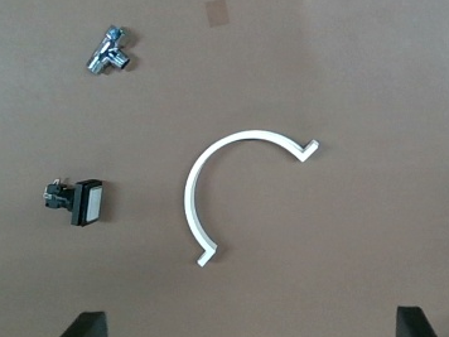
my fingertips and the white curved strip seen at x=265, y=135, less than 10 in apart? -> no
